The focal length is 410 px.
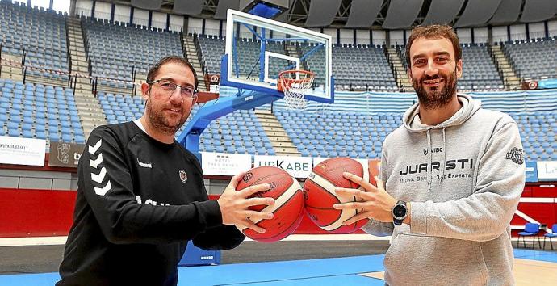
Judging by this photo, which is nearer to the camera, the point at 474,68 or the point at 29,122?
the point at 29,122

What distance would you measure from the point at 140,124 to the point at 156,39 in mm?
20461

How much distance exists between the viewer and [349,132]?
1719 cm

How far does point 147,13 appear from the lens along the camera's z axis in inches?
894

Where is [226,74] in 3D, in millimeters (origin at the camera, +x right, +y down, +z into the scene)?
(-841, -1101, 6684)

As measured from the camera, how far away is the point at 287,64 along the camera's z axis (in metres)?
8.88

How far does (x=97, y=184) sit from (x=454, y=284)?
4.80ft

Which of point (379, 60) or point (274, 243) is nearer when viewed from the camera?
point (274, 243)

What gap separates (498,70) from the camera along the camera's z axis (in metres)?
22.0

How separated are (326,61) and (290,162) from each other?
536cm

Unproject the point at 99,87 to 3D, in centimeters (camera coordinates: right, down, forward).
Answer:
(-717, -222, 1659)

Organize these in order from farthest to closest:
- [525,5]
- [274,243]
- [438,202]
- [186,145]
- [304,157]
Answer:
[525,5] > [304,157] > [274,243] > [186,145] > [438,202]

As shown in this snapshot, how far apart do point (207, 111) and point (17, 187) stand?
682 cm

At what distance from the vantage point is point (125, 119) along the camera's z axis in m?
14.3

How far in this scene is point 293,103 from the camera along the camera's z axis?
7.94 meters

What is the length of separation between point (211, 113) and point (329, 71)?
3.01m

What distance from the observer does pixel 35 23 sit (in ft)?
59.5

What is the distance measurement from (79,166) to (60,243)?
8653 mm

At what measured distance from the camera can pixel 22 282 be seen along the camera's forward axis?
15.9ft

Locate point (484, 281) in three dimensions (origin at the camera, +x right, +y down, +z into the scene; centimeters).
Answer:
(80, 54, 161)

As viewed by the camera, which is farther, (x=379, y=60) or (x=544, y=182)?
(x=379, y=60)

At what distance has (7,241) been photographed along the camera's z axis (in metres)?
9.11

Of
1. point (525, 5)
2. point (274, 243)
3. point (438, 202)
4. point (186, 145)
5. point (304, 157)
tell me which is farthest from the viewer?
point (525, 5)
